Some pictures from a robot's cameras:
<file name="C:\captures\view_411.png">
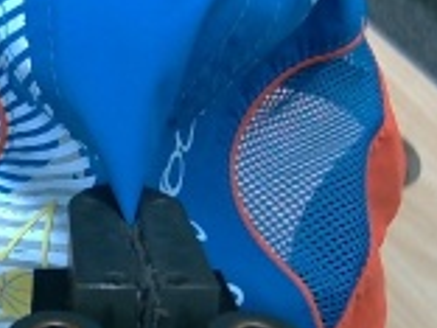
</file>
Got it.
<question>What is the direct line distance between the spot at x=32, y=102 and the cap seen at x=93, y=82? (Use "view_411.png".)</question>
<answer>about 1.5 cm</answer>
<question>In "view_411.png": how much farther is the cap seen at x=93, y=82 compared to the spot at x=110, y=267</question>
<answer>about 3.0 cm</answer>
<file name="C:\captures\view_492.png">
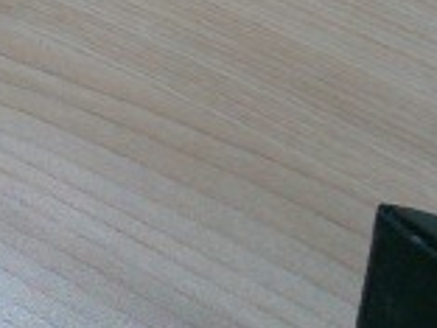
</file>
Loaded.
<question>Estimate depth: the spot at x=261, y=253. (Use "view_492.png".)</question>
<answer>about 15.0 cm</answer>
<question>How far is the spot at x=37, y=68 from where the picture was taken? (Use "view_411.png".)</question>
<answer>about 11.3 cm</answer>
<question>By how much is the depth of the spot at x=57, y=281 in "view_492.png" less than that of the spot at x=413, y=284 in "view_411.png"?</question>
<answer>32.5 cm</answer>
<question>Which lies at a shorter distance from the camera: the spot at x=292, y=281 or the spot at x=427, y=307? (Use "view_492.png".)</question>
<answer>the spot at x=427, y=307</answer>
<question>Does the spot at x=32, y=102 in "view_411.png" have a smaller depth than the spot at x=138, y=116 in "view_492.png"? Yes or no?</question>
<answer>yes</answer>
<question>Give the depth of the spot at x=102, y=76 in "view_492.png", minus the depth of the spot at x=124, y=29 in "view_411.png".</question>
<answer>5.1 cm</answer>
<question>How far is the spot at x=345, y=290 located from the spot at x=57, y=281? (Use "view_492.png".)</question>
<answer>about 6.7 cm</answer>
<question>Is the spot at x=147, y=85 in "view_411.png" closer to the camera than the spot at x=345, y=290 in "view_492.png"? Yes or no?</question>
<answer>yes</answer>
